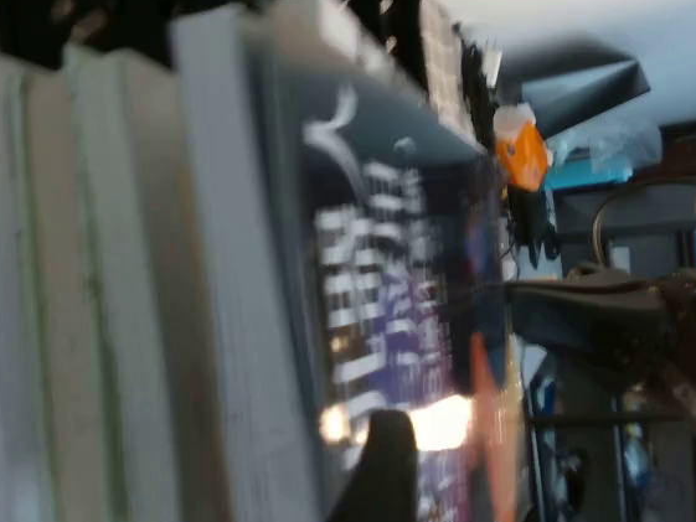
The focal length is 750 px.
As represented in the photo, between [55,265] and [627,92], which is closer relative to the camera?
[55,265]

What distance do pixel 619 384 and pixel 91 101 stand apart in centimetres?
28.7

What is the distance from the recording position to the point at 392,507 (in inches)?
3.17

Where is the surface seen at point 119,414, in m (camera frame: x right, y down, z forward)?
(-0.063, 0.043, 0.207)

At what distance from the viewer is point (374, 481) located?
0.09 metres

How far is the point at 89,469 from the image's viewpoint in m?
0.21

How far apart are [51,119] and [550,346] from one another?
0.27 metres

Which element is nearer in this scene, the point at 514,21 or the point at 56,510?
the point at 56,510

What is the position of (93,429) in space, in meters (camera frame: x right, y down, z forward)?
(-0.071, 0.047, 0.208)

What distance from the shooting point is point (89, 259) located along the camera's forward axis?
211mm

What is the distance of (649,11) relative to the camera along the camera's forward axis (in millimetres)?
1202

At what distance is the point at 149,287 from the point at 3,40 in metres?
0.14

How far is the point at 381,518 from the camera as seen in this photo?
0.255 ft

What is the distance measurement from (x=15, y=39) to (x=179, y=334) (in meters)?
0.15

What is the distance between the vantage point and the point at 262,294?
0.18 m

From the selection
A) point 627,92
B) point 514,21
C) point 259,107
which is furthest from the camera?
point 627,92

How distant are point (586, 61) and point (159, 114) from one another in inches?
52.10

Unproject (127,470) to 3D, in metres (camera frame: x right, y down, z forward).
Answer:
(-0.061, 0.058, 0.206)

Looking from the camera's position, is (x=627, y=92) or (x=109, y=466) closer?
(x=109, y=466)

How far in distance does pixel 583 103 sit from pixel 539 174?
214mm

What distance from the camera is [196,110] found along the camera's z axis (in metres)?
0.18

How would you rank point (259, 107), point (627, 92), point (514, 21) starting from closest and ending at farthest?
1. point (259, 107)
2. point (514, 21)
3. point (627, 92)

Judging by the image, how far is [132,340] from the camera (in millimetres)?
207
